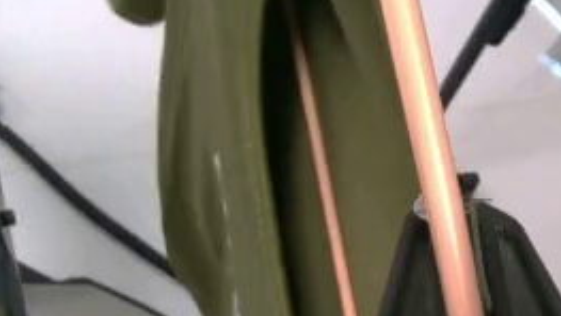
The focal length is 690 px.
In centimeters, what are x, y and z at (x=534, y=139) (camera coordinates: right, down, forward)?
(52.5, -4.1, 137.9)

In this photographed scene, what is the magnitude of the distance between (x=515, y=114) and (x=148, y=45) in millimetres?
728

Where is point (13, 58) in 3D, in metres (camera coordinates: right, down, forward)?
(-0.426, -0.157, 1.246)

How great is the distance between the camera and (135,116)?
1245 mm

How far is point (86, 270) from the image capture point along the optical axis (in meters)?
1.087

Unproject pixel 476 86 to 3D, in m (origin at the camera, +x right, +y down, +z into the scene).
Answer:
(0.412, -0.151, 1.425)

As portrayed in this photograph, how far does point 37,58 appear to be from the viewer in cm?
125.5

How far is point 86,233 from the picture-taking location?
111.9 centimetres

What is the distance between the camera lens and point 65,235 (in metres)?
1.108

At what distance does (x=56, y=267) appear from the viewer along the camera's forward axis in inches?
42.53

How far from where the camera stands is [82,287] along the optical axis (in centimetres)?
84.0

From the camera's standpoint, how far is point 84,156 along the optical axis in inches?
46.65

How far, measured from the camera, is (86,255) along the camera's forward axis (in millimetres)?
1101

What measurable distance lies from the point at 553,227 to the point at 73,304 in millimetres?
887
